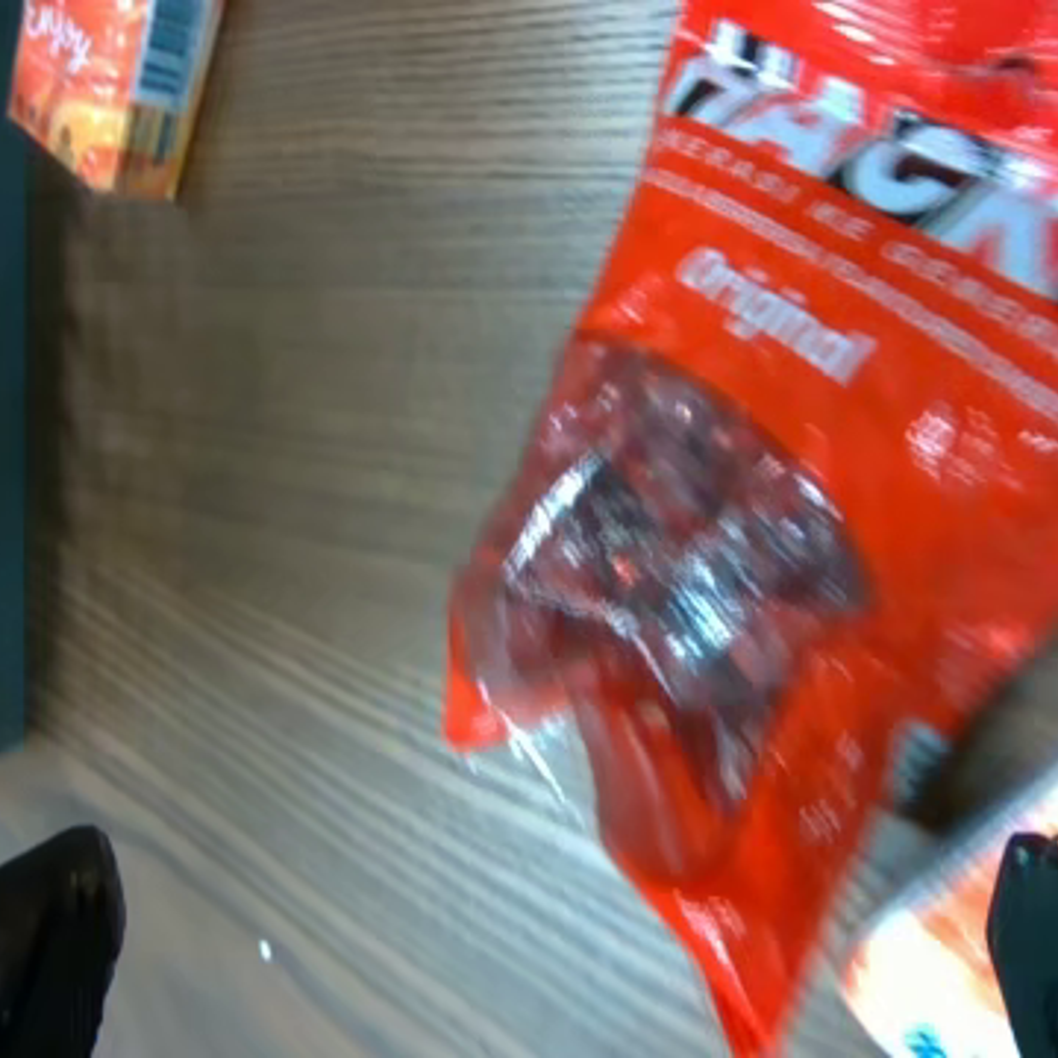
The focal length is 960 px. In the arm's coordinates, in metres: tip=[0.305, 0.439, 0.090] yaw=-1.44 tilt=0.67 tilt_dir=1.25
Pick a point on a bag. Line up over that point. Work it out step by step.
Bag: pixel (859, 504)
Where the gripper would land: (800, 705)
Error right in the picture ~ 0.008 m
Error up in the picture ~ 0.032 m
Picture right, in the arm's axes = (cos(yaw), sin(yaw)) = (cos(-1.44), sin(-1.44)) = (0.130, -0.991)
Picture up, in the arm's axes = (-sin(yaw), cos(yaw)) = (0.991, 0.130)
Move = error right * picture right + error up * picture up = 0.008 * (0.130, -0.991) + 0.032 * (0.991, 0.130) = (0.033, -0.004) m
Target = tip + move = (0.305, 0.439) + (0.033, -0.004) = (0.338, 0.435) m
Distance to move = sqrt(0.033**2 + (-0.004)**2) = 0.033 m
Lined up to begin with (within 0.02 m)? 0.033 >= 0.02, so no
